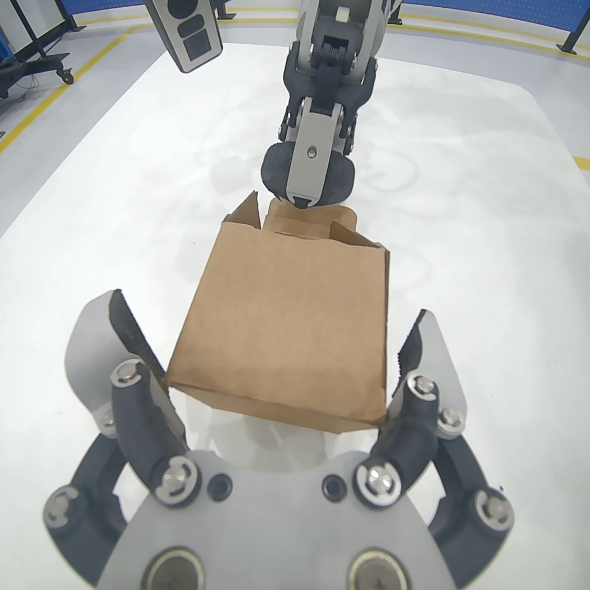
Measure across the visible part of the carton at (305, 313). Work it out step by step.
Physical size: about 8.0 cm
Endpoints: (196, 290), (386, 330)
Apparent size = sqrt((386 - 196)^2 + (330 - 290)^2) = 194 px
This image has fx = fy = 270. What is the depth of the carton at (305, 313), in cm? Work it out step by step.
Distance = focal length * physical size / apparent size = 270 * 8.0 / 194 = 11.1 cm
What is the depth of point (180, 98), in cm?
33.7
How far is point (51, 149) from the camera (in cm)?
132.7
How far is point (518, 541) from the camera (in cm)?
13.2
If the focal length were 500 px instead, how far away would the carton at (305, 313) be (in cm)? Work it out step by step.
Distance = focal length * physical size / apparent size = 500 * 8.0 / 194 = 20.6 cm
